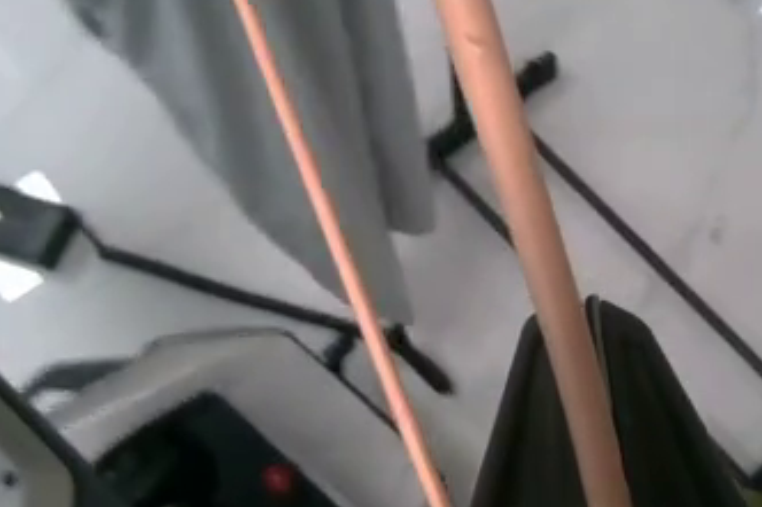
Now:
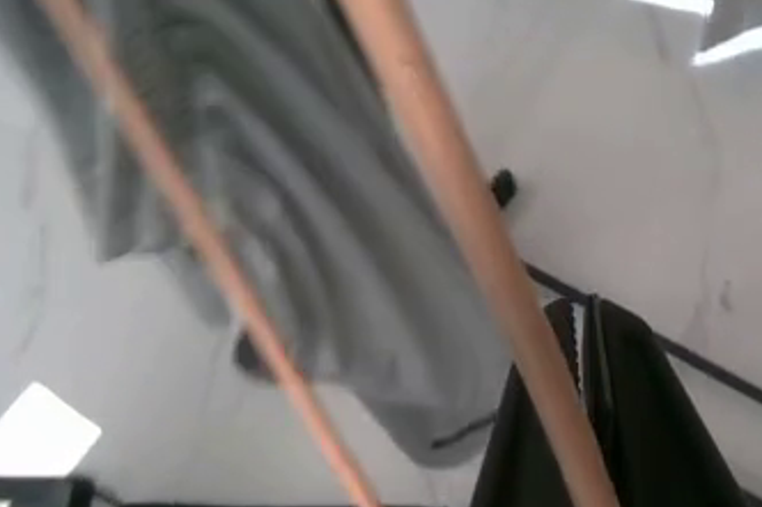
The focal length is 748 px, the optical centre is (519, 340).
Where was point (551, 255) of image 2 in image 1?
[572, 147]
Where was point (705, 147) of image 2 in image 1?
[745, 90]
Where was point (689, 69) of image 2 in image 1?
[755, 16]
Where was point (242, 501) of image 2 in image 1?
[215, 276]
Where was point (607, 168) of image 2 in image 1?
[647, 81]
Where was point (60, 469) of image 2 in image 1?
[55, 198]
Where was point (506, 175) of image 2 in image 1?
[550, 57]
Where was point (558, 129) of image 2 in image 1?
[614, 31]
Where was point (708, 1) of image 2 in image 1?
out of view
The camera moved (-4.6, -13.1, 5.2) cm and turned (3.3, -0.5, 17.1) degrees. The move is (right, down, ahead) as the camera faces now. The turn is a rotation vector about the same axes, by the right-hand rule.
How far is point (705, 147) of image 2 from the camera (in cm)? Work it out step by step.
Match in image 1: (745, 90)
Lens distortion: small
With the camera's turn undone = (745, 90) rotated by (-3.3, 0.5, -17.1) degrees = (672, 81)
Disparity in y = 81 - 147 = -66 px
Pixels from centre = 81 - 340 = -259 px
Depth = (focal length * move down - pixels from centre * move ahead) / disparity = (748 * (-13.1) - (-259) * 5.2) / (-66) = (-9798.8 - (-1346.8)) / (-66) = -8452 / (-66) = 128.1 cm
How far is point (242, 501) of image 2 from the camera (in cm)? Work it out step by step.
Match in image 1: (215, 276)
Lens distortion: small
With the camera's turn undone = (215, 276) rotated by (-3.3, 0.5, -17.1) degrees = (223, 410)
Disparity in y = 410 - 501 = -91 px
Pixels from centre = 410 - 340 = 70 px
Depth = (focal length * move down - pixels from centre * move ahead) / disparity = (748 * (-13.1) - 70 * 5.2) / (-91) = (-9798.8 - 364) / (-91) = -10162.8 / (-91) = 111.7 cm
